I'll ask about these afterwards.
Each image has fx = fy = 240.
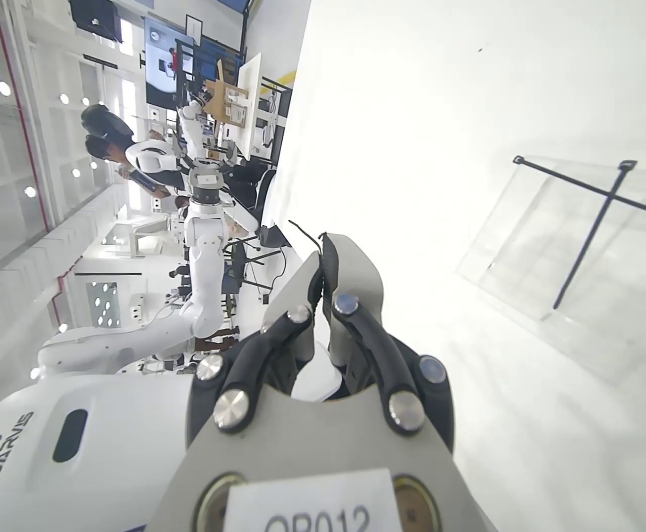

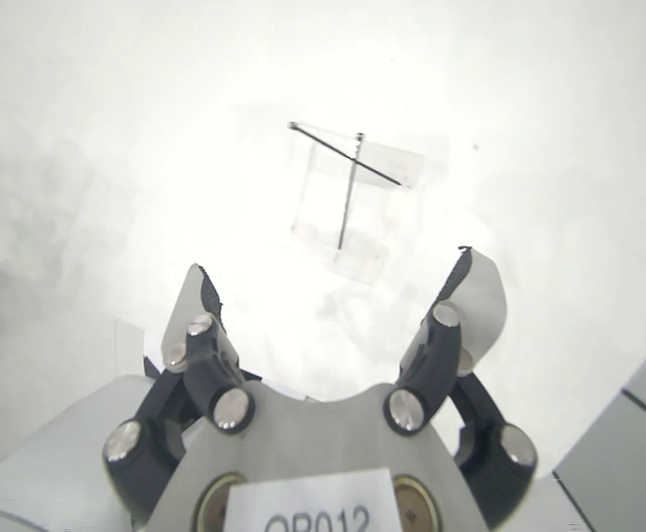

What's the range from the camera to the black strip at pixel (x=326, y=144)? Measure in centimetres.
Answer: 19.3 cm.
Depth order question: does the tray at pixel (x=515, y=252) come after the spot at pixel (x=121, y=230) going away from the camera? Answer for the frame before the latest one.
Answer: No.
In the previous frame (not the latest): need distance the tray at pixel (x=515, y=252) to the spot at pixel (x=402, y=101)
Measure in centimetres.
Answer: Straight line: 23.3 cm.
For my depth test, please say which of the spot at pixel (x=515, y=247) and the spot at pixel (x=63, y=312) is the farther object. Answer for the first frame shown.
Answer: The spot at pixel (x=63, y=312) is deeper.
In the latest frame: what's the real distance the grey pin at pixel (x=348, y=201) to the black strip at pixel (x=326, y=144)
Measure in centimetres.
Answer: Looks like 5.1 cm.
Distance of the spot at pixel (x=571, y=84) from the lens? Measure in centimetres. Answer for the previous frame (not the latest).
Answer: I'd say 16.1 cm.
